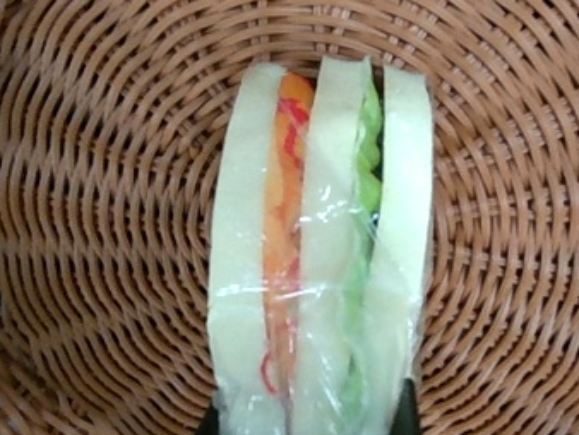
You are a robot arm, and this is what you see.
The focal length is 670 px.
- camera range to the surface at 480,136: 184 mm
- viewer distance to the surface at 509,65: 177 mm
- real distance the surface at 471,211 to the surface at 545,249: 24 mm
- range the surface at 531,312 to the surface at 509,65: 73 mm
